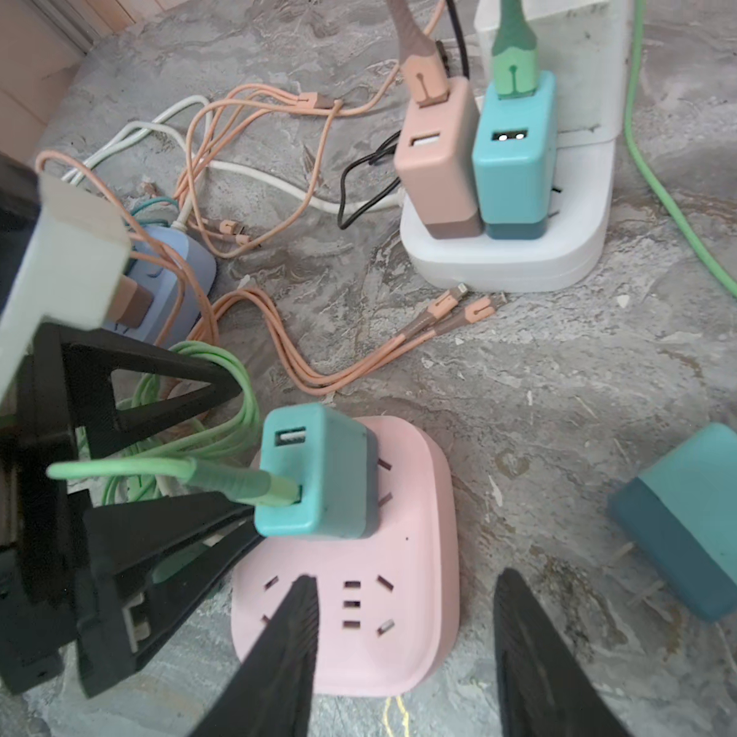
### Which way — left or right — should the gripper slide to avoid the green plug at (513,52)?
left

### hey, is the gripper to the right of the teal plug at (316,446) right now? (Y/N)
Y

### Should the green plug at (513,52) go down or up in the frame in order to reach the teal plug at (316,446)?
down

